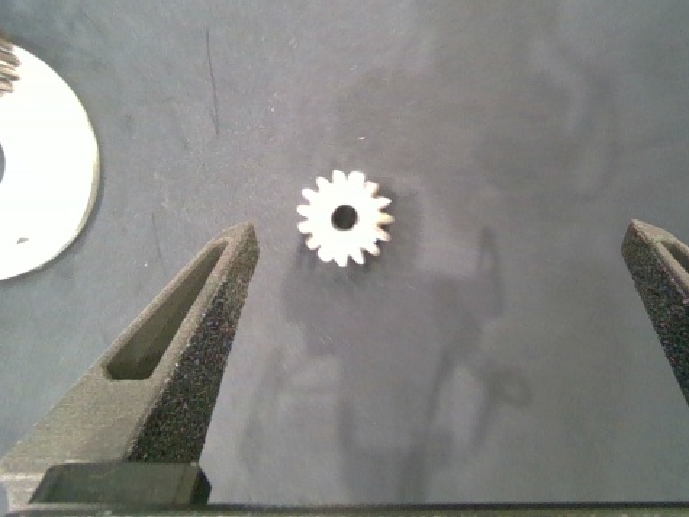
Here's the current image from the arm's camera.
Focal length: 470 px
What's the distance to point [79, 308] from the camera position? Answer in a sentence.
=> The depth is 301 mm.
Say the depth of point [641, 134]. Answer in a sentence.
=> I'd estimate 265 mm.
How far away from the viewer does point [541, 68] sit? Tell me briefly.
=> 265 mm or so.
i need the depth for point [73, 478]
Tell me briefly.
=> Around 67 mm.
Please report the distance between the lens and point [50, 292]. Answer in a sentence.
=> I'd say 300 mm.
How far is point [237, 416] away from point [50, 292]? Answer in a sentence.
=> I'd say 133 mm.
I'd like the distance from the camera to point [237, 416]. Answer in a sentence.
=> Point [237, 416] sits about 303 mm away.
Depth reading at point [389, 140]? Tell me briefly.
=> 276 mm, roughly.
